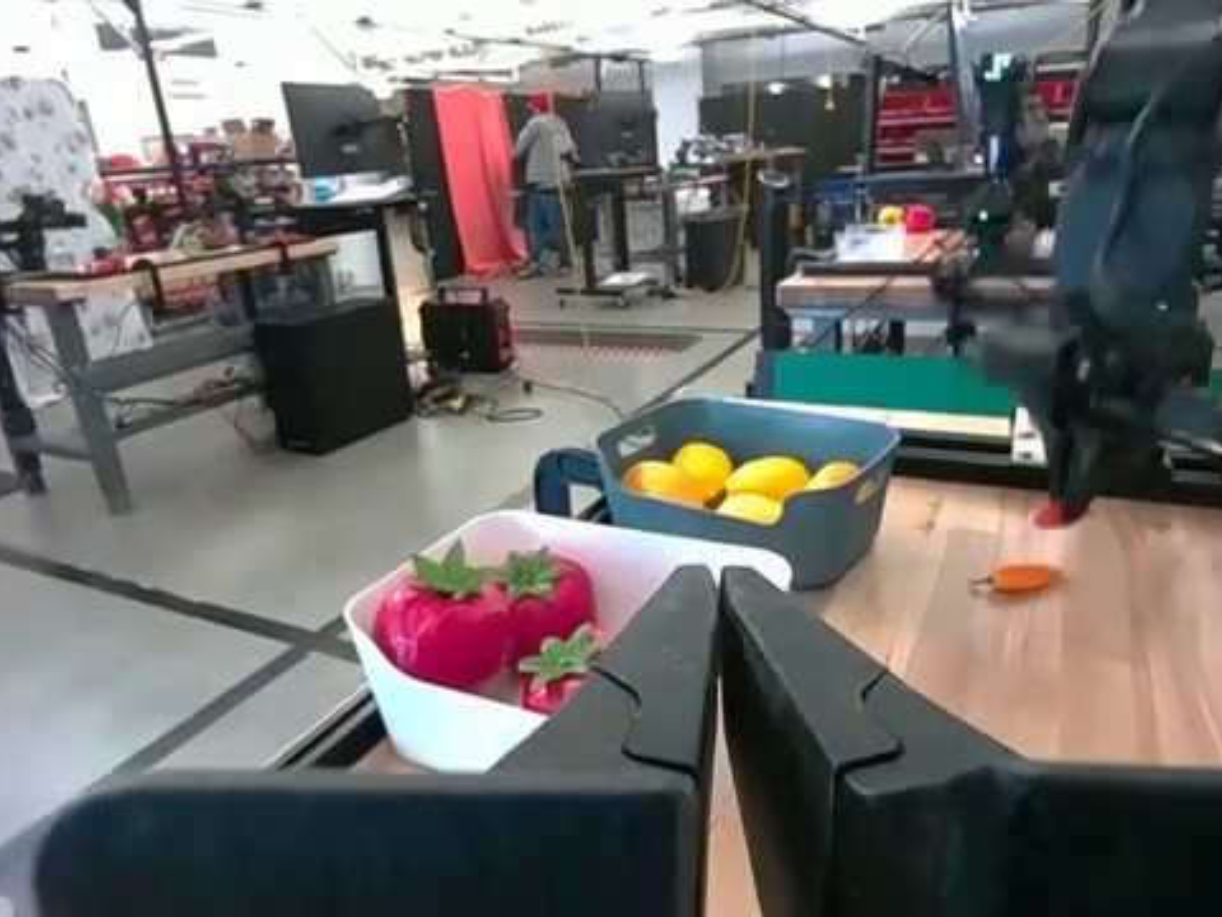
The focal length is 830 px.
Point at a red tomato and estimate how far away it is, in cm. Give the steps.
Pixel: (441, 632)
Edges: (403, 582), (495, 674)
Apparent span = √((495 − 403)² + (674 − 582)²) = 130 px
Physical span ≈ 6.4 cm
Distance = focal length × physical span ÷ apparent span = 830 × 6.4 ÷ 130 = 40.9 cm
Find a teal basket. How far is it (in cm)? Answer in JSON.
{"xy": [826, 531], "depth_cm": 52.4}
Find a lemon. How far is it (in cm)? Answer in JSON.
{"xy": [752, 508], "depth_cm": 55.5}
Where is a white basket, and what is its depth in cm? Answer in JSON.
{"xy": [456, 729], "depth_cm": 37.8}
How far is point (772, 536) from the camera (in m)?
0.52
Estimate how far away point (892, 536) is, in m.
0.62
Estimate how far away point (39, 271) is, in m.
3.22
